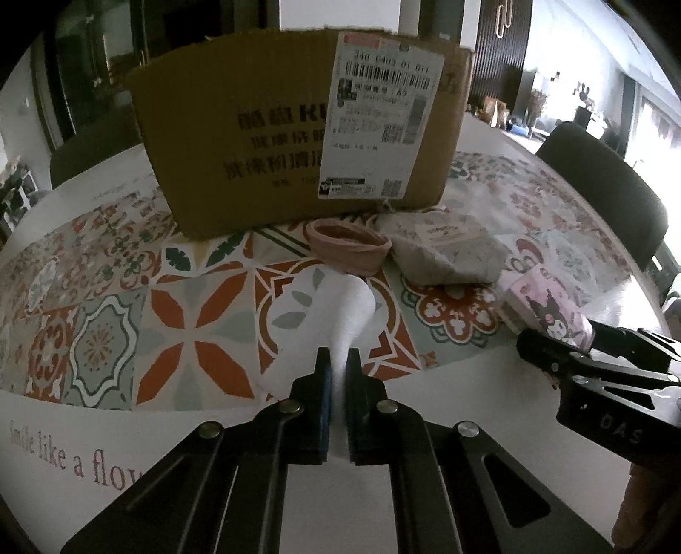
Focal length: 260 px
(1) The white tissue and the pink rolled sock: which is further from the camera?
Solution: pink rolled sock
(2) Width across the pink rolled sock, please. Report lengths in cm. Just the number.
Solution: 3.4
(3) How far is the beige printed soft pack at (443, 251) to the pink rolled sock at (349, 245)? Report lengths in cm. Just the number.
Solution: 6.7
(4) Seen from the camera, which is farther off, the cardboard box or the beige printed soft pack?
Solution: beige printed soft pack
